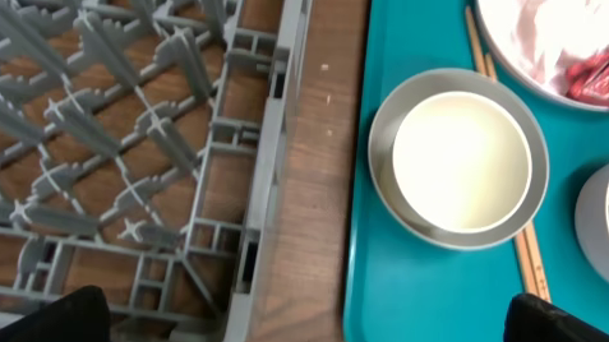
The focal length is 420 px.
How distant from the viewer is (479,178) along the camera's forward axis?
22.2 centimetres

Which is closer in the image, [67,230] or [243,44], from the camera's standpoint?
[67,230]

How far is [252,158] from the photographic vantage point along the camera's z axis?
301 mm

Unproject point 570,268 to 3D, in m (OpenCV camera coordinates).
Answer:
(0.197, 0.072, 0.304)

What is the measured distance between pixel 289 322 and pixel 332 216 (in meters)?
0.079

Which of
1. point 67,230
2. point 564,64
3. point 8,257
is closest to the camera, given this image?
point 67,230

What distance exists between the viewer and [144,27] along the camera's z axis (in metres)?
0.307

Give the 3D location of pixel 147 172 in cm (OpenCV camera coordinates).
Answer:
(-11.1, 0.1, 29.4)

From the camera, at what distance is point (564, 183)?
31.8cm

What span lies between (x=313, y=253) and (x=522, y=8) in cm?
26.2

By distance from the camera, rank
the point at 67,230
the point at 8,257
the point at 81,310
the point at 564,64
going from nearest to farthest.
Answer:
the point at 81,310 < the point at 67,230 < the point at 8,257 < the point at 564,64

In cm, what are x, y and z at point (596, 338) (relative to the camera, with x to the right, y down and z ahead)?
(5.0, 2.9, 7.0)

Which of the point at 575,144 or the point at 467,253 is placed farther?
the point at 575,144

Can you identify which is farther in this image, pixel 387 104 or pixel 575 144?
pixel 575 144

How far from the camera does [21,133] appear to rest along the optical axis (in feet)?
0.842

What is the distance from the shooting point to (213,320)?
0.266m

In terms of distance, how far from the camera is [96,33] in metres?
0.226

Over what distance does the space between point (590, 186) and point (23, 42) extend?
39.5cm

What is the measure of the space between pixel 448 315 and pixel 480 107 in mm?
151

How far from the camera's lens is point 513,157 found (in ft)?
0.734

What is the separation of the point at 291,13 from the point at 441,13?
0.594 ft

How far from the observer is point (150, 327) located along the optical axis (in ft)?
0.853

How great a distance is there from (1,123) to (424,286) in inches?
11.30
